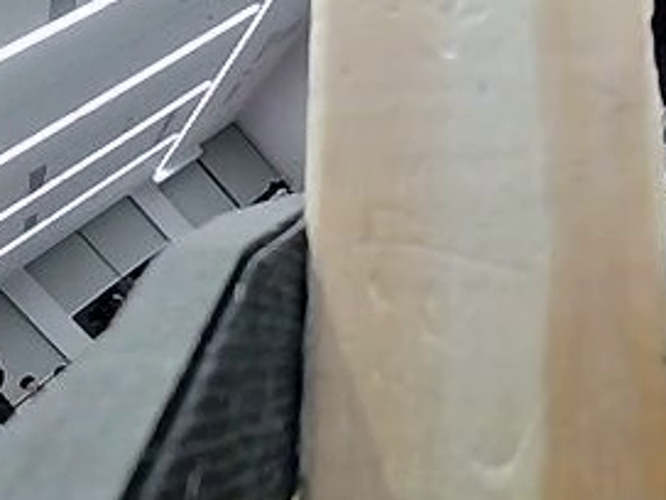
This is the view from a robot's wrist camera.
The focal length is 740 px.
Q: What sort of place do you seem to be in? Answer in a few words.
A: Indoors, in a large room with strip lights.
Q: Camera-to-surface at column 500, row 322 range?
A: 0.074 m.
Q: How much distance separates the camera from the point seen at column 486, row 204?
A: 0.076 m.
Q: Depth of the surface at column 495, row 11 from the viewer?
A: 0.079 m.
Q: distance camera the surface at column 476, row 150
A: 0.077 m.
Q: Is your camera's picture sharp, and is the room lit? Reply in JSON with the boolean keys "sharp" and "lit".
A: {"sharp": false, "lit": true}
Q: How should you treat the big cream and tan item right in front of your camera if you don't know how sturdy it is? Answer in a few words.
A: Grip gently and move slowly.
